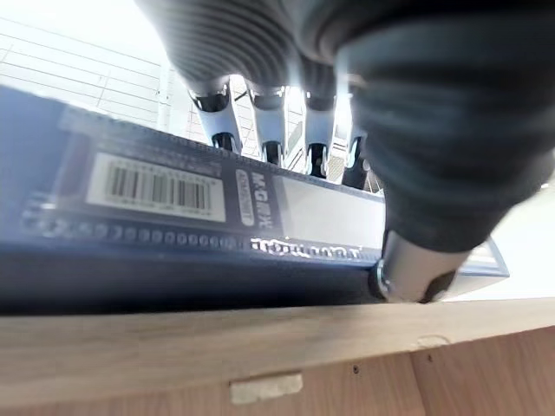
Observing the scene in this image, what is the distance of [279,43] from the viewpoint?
0.252ft

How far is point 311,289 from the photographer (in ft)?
0.285

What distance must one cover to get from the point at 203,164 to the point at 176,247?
0.028m

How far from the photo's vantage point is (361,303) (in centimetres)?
9.9

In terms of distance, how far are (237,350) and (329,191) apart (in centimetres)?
6.6

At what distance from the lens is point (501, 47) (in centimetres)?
4.9

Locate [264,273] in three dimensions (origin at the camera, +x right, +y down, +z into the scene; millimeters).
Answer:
(-5, 15, 80)

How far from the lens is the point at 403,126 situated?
0.061 m

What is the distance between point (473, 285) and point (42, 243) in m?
0.171

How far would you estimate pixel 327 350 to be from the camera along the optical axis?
8.3 cm

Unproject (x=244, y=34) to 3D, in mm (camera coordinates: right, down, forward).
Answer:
(-10, -53, 75)

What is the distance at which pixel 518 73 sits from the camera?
48 mm

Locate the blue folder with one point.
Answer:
(218, 217)

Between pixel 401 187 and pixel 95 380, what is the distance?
4.02 inches

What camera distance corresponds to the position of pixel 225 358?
0.071 meters

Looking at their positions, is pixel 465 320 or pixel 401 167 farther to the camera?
pixel 465 320

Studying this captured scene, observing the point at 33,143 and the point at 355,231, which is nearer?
the point at 33,143

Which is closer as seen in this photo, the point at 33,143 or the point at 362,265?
the point at 33,143
